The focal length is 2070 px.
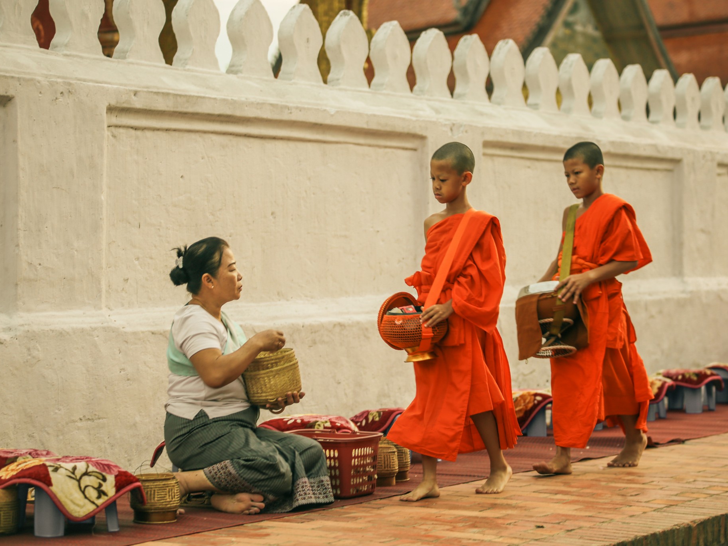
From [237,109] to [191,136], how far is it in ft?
1.19

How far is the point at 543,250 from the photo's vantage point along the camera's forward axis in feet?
52.1

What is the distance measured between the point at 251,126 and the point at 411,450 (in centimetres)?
291

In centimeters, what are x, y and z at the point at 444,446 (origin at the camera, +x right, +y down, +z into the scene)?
(37, 79, 942)

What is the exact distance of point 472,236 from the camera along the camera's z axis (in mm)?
9685

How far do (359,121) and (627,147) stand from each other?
4107 mm

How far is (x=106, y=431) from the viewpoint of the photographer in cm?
1074

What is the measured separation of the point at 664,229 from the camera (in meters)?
17.7

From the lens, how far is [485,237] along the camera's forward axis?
975 cm

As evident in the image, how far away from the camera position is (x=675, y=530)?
318 inches

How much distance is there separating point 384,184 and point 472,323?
4.16m

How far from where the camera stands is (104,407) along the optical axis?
35.1 ft

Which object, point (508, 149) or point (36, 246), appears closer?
point (36, 246)

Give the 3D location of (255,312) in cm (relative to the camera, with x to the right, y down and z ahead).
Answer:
(-64, 23, 1217)

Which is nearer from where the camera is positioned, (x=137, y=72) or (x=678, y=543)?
(x=678, y=543)

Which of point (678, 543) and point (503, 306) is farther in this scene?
point (503, 306)

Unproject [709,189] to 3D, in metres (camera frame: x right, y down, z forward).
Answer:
(3.06, -0.74, 18.31)

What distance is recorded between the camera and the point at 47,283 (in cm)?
1042

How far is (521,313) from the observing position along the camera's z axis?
11112 mm

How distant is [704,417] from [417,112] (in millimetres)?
3363

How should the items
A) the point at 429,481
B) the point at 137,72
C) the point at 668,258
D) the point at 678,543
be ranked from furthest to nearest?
1. the point at 668,258
2. the point at 137,72
3. the point at 429,481
4. the point at 678,543

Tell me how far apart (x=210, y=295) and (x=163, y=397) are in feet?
6.72

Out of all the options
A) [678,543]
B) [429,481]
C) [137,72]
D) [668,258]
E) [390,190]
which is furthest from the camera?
[668,258]
